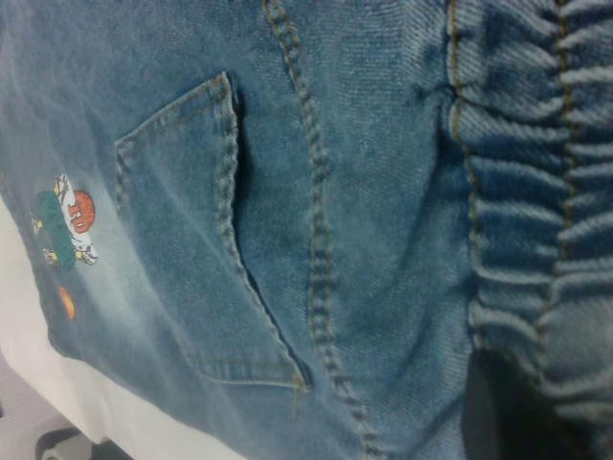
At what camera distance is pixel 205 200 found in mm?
213

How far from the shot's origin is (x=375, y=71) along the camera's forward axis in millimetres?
132

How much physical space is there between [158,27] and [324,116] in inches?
3.56

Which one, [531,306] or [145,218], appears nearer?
[531,306]

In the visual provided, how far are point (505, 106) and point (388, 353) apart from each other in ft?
0.239

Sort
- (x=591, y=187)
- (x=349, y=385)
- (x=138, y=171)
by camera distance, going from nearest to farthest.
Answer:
(x=591, y=187) → (x=349, y=385) → (x=138, y=171)

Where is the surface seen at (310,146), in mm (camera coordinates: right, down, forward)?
(3, -25, 163)

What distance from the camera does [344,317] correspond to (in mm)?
165

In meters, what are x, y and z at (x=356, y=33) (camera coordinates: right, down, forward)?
(0.013, -0.046, 0.133)

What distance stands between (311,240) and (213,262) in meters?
0.073

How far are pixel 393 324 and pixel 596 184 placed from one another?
6.4 centimetres

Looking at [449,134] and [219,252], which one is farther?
[219,252]

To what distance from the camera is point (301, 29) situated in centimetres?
15.0

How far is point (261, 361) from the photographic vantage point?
223 millimetres

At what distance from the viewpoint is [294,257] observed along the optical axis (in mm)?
177

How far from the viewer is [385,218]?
144mm

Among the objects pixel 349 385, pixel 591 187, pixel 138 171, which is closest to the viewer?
pixel 591 187

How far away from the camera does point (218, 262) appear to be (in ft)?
0.738

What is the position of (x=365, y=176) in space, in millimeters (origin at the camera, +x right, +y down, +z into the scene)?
(16, -14, 145)

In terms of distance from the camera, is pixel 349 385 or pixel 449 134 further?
pixel 349 385

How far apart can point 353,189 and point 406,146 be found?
0.075 feet

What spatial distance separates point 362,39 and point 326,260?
6.2 centimetres

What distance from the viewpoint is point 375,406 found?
0.166 meters
